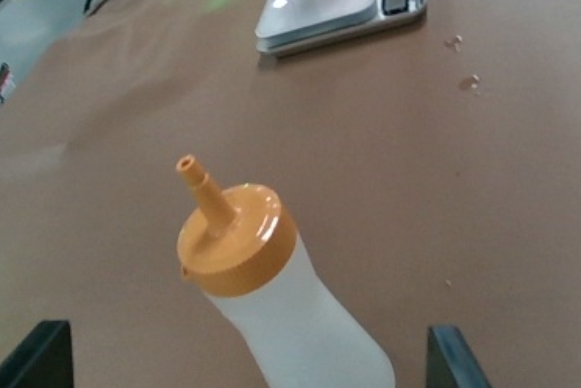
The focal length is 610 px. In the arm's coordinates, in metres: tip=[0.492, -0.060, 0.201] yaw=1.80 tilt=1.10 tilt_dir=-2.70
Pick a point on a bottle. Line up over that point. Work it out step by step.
Bottle: at (283, 321)
Where the gripper would land: below the image
Gap right in the image ≈ -0.034 m
Gap up in the image ≈ 0.078 m
Image right, in the arm's axes = (cos(yaw), sin(yaw)) = (cos(1.80), sin(1.80)) = (-0.227, 0.974)
Image up, in the arm's axes = (-sin(yaw), cos(yaw)) = (-0.974, -0.227)
Move = gap right × image right + gap up × image up = -0.034 × (-0.227, 0.974) + 0.078 × (-0.974, -0.227) = (-0.068, -0.051) m
New position = tip + move = (0.492, -0.060) + (-0.068, -0.051) = (0.424, -0.111) m
Length of the move = √((-0.068)² + (-0.051)²) = 0.085 m
Lined up before the move (within 0.02 m)? 0.085 ≥ 0.02, so no
